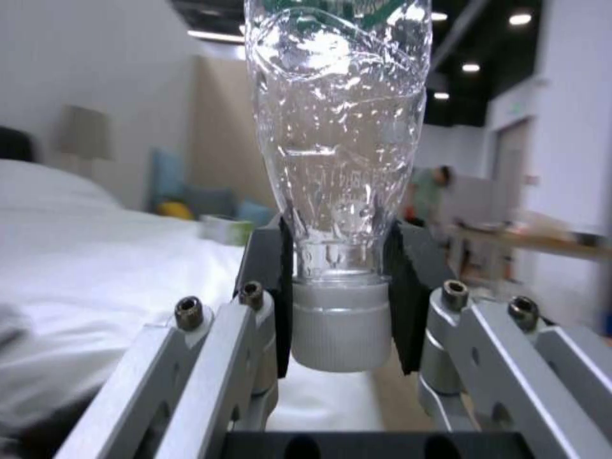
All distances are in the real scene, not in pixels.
The straight-line distance between pixel (48, 140) and pixel (255, 215) is 1.9 m.
As for pixel (48, 140) and pixel (255, 215), the farther away is pixel (255, 215).
Comparing pixel (81, 137) and pixel (46, 20), the smaller distance from the camera belongs to pixel (46, 20).
Subtracting the depth of pixel (62, 291) from that of pixel (117, 29) gives 1.8 m.
Pixel (305, 188) sits 0.1 m from the camera.
The distance separating pixel (305, 188) and pixel (117, 29) is roughly 2.9 m.
